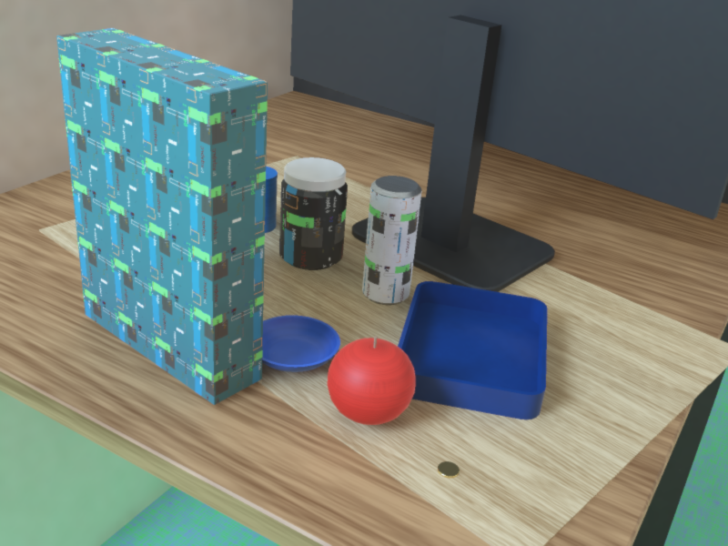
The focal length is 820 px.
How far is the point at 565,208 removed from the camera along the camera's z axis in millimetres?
1178

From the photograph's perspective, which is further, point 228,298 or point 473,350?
point 473,350

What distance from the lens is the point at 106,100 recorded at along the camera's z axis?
684 mm

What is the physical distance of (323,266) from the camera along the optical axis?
95.2 centimetres

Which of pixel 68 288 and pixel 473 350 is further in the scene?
pixel 68 288

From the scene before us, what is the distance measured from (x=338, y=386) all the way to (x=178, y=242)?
7.03 inches

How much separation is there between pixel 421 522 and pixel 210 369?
0.733ft

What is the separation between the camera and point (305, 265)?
3.110ft

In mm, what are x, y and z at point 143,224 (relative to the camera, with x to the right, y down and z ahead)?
(-190, -42, 708)

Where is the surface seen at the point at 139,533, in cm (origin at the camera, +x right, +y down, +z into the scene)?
(-41.9, 48.7, 153.5)

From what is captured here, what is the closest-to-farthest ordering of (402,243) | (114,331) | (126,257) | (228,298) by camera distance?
1. (228,298)
2. (126,257)
3. (114,331)
4. (402,243)

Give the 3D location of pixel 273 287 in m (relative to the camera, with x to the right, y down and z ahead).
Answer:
(-0.101, 0.016, 0.917)

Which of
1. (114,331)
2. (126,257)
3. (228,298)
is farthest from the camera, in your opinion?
(114,331)

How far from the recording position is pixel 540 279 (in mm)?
979

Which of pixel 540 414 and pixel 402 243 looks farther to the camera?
pixel 402 243

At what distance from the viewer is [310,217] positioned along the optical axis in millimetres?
918

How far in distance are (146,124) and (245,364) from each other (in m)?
0.227

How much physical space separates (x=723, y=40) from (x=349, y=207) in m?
0.525

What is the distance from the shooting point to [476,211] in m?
1.146

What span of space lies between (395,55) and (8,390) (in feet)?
1.898

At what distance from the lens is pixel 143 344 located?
77.7 centimetres

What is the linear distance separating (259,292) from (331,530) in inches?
8.41

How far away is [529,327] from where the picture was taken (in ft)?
2.879
